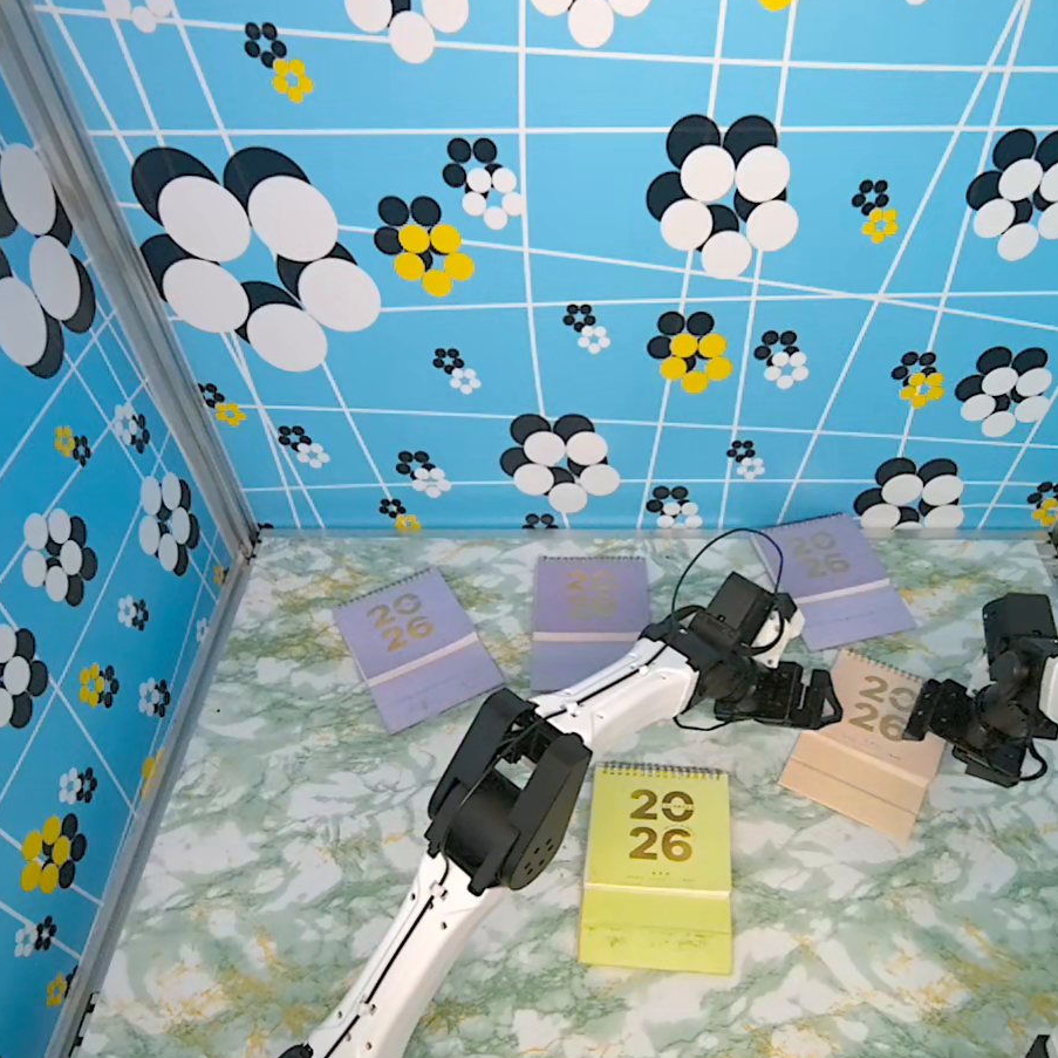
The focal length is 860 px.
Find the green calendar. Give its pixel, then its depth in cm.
(657, 869), 89.6 cm
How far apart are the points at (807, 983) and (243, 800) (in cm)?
63.9
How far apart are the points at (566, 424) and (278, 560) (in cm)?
44.4
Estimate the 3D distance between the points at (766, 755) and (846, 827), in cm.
12.1
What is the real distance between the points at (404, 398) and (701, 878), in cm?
68.4
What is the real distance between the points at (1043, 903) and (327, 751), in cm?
80.3
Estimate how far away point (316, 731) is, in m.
1.031
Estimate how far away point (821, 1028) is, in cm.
82.2
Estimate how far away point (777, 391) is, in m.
1.096
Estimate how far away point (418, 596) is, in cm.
114.2
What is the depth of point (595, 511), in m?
1.246
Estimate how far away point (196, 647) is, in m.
1.157
